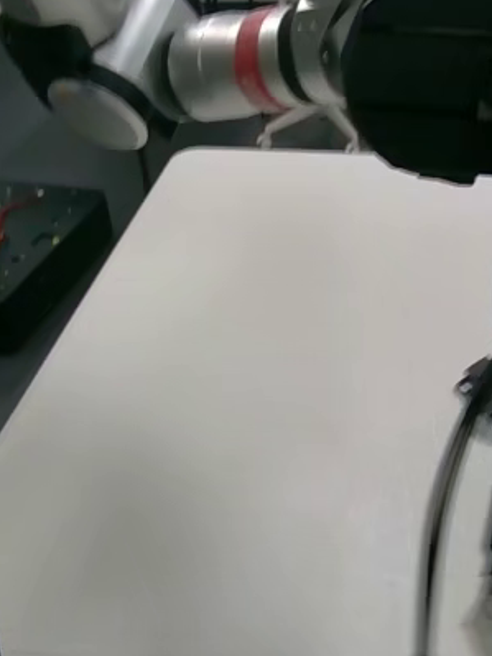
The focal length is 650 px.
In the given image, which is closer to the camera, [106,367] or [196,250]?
[106,367]

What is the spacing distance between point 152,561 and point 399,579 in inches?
8.00

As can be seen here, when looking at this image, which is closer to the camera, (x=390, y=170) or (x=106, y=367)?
(x=106, y=367)

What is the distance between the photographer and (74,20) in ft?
1.27

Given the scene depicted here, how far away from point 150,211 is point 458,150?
0.85 metres

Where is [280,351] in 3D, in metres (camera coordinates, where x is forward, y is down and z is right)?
(0.740, 0.026, 0.040)

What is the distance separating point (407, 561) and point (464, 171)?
40.7 centimetres

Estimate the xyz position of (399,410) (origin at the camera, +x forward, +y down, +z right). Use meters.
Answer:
(0.657, 0.084, 0.157)

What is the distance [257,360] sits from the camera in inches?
28.77

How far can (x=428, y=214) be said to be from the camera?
37.62 inches

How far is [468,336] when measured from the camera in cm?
73.5

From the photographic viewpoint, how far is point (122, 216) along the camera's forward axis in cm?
238.2

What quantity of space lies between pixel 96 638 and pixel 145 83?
1.328 feet

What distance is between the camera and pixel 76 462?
2.090 feet

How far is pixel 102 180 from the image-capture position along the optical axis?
2612 mm

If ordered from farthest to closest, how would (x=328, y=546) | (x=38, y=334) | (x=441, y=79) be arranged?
(x=38, y=334) > (x=328, y=546) > (x=441, y=79)

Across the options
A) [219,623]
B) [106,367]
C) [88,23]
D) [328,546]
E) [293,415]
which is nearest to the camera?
[88,23]

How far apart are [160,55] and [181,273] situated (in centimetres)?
46.6

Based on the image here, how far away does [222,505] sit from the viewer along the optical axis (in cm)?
58.7

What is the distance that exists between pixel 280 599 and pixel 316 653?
0.165 feet

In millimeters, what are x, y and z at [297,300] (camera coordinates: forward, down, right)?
(811, -35, 65)

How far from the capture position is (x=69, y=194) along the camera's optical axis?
2.22m

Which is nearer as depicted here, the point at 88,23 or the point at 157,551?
the point at 88,23
